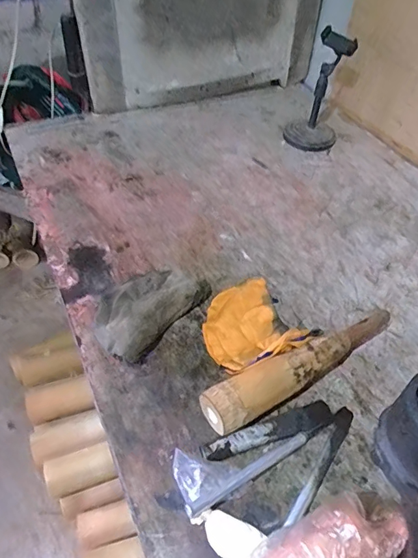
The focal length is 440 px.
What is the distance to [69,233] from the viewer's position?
2.271ft

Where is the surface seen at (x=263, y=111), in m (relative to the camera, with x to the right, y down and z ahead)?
(0.127, -0.390, 1.020)

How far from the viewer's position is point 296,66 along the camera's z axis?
109.3 cm

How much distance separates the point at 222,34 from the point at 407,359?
2.560 ft

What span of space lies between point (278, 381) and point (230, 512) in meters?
0.14

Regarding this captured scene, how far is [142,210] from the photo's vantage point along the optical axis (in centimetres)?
74.4

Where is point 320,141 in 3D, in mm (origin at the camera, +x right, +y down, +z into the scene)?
(236, -292, 930)

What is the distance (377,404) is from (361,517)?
8.47 inches

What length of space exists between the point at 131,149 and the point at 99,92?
0.16 metres

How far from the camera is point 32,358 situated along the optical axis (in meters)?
1.04

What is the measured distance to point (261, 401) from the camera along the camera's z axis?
1.541 ft

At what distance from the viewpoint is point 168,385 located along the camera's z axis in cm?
52.4

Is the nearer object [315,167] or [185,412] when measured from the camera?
[185,412]

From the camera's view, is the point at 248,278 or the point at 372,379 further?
the point at 248,278

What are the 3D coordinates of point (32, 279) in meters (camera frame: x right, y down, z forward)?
(-0.518, 0.001, 1.281)

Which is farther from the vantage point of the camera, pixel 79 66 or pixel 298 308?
pixel 79 66

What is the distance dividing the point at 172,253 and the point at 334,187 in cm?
35.6

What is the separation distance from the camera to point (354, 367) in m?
0.56

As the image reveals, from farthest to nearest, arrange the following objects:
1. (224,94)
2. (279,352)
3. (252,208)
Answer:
(224,94)
(252,208)
(279,352)

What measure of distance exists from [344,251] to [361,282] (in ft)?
0.22

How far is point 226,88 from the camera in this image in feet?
3.40

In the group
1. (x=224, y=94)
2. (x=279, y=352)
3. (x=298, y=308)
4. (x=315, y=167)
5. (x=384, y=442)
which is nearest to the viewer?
(x=384, y=442)

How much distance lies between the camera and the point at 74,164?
0.82 meters
